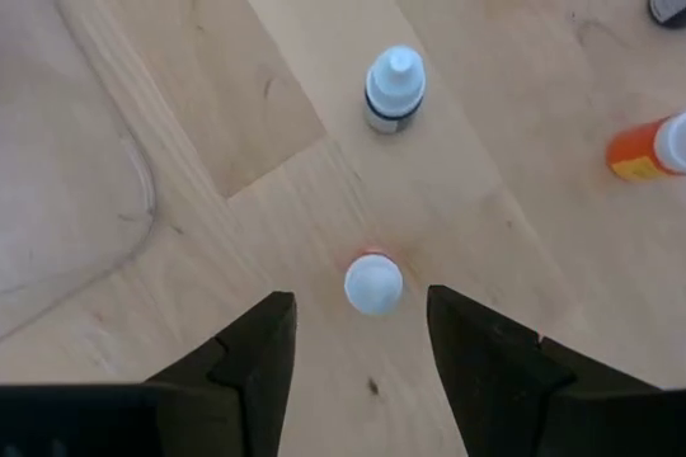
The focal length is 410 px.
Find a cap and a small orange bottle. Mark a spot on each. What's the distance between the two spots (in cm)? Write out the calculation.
Cap: at (374, 279), depth: about 11.1 cm
Small orange bottle: at (675, 146), depth: about 11.5 cm
Difference in the image plane: about 9.4 cm
Depth difference = 11.5 - 11.1 = 0.4 cm
Total distance = sqrt(difference in the image plane^2 + depth difference^2) = sqrt(9.4^2 + 0.4^2) = 9.4 cm
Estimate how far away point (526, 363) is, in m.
0.064
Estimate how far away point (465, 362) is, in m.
0.083
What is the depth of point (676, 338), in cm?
13.9
